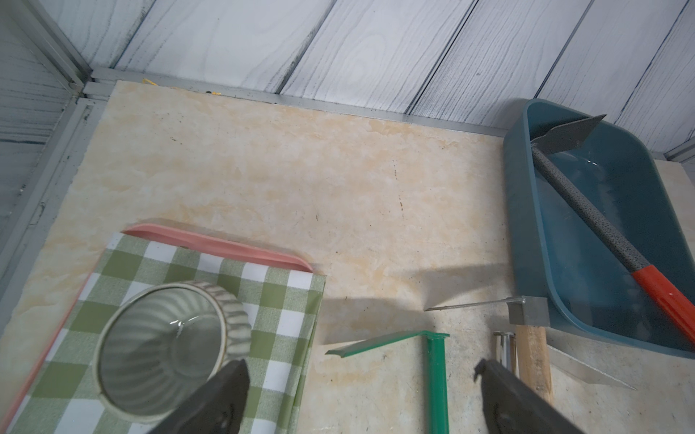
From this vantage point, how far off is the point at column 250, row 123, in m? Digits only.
0.357
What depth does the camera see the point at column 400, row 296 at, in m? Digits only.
0.306
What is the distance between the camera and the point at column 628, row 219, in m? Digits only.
0.389
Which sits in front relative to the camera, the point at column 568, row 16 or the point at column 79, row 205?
point at column 79, row 205
